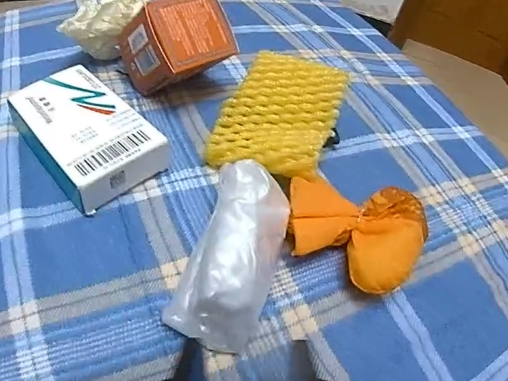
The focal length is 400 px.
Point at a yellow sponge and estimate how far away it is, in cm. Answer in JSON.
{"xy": [280, 119], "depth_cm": 19.5}
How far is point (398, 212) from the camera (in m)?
0.170
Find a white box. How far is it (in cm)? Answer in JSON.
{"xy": [85, 134], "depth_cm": 17.0}
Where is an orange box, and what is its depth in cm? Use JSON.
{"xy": [183, 34], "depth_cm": 18.9}
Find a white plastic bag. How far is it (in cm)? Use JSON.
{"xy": [215, 306], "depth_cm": 13.8}
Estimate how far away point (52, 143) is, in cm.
16.3
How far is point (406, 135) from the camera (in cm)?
24.9
